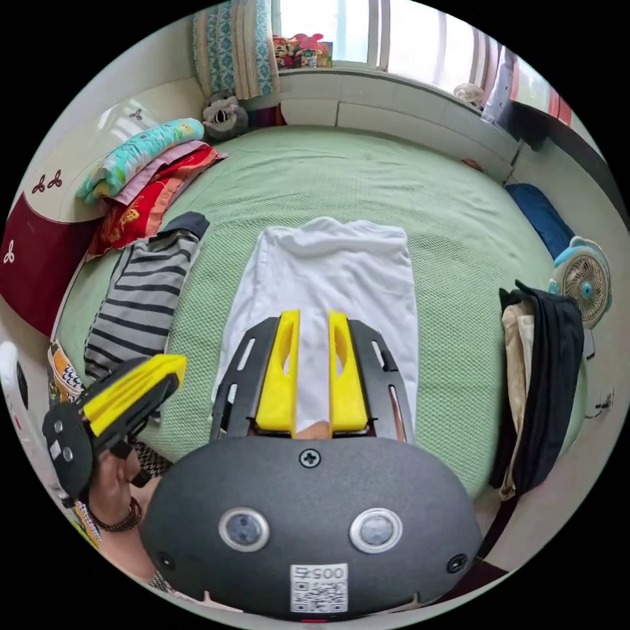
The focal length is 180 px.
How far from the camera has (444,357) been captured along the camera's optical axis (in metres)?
0.264

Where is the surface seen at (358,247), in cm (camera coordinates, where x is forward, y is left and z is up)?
(31.4, -7.6, 13.1)

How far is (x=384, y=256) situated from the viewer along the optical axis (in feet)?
1.022

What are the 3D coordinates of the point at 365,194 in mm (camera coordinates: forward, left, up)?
(436, -135, 347)

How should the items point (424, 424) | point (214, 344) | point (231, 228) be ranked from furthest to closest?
point (231, 228) → point (214, 344) → point (424, 424)

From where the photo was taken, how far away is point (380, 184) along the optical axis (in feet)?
1.564

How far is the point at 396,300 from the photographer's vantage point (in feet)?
0.977

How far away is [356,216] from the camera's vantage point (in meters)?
0.387

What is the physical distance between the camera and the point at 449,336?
10.96 inches

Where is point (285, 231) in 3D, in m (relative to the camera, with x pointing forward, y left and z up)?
(0.341, 0.062, 0.174)

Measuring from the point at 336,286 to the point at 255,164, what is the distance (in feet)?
2.200

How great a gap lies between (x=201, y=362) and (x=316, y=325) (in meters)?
0.208

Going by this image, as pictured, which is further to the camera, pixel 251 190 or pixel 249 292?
pixel 251 190

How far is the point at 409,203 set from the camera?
1.405 ft

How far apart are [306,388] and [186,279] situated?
0.323 m

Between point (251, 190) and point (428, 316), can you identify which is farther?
point (251, 190)

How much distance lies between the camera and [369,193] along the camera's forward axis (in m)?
0.441

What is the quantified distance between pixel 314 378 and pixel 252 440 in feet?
0.711

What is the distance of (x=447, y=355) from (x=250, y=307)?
34.8 centimetres

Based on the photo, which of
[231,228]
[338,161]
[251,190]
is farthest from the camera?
[338,161]

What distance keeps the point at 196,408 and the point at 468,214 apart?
90.3 cm

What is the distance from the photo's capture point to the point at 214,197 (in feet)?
1.529

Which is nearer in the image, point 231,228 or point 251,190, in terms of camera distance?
point 231,228
